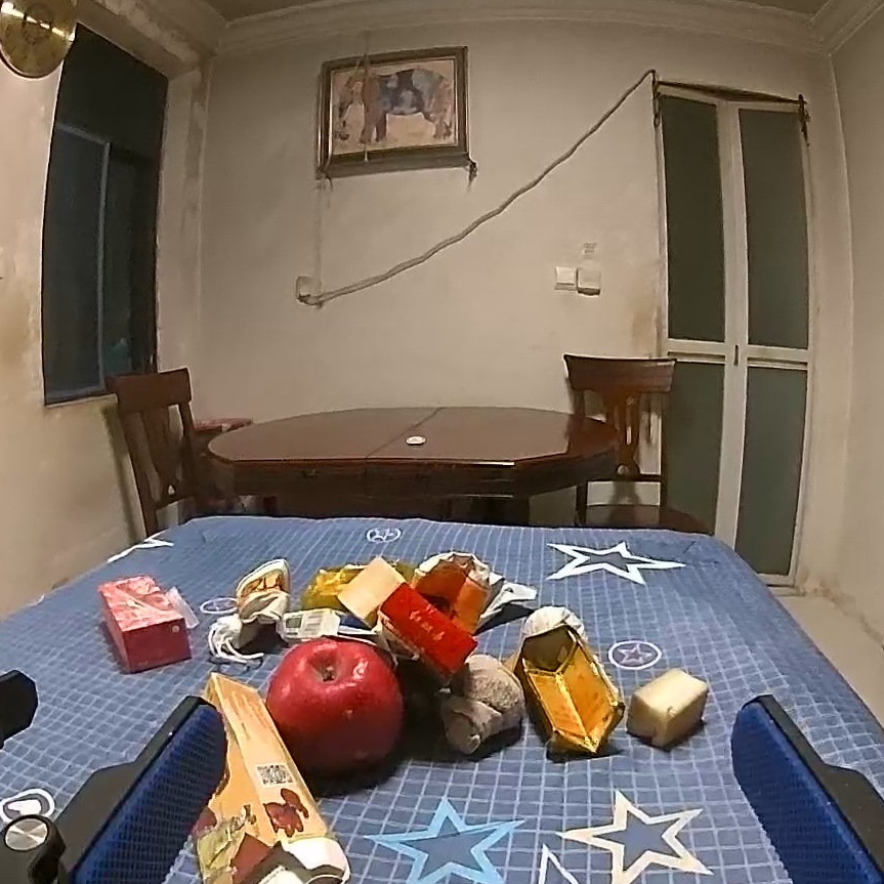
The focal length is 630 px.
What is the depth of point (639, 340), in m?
2.20
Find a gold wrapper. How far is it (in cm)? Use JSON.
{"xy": [572, 693], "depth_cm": 35.5}
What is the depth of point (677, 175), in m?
2.06
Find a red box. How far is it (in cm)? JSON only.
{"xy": [418, 625], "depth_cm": 32.0}
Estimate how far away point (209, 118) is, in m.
2.08
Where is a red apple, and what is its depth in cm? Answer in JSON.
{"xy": [333, 699], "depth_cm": 29.4}
